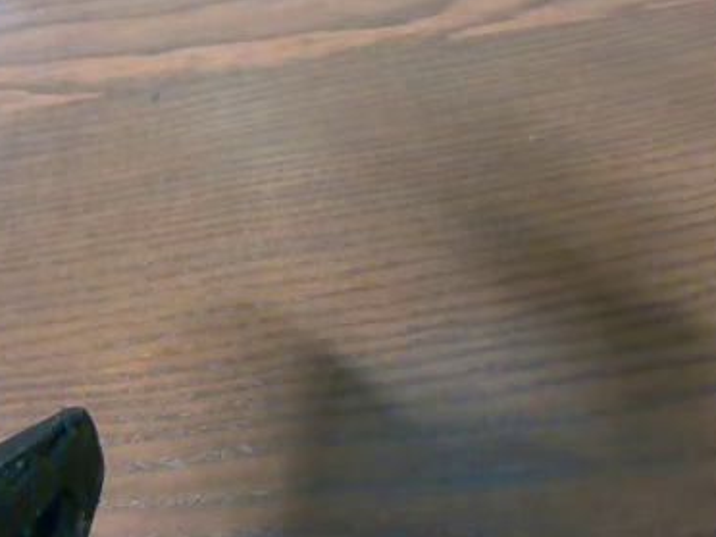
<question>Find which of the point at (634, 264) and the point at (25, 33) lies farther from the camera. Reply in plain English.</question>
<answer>Out of the point at (634, 264) and the point at (25, 33), the one further from the camera is the point at (25, 33).</answer>
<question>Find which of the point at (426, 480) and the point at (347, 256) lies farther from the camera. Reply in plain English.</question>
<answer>Out of the point at (426, 480) and the point at (347, 256), the one further from the camera is the point at (347, 256).</answer>
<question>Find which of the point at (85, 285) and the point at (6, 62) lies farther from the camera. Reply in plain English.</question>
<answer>Out of the point at (85, 285) and the point at (6, 62), the one further from the camera is the point at (6, 62).</answer>
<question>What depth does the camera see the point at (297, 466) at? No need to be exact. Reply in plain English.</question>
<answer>Looking through the camera, the point at (297, 466) is about 0.17 meters away.</answer>
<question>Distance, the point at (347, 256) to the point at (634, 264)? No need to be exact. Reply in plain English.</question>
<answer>distance from the point at (347, 256) to the point at (634, 264) is roughly 0.09 meters</answer>
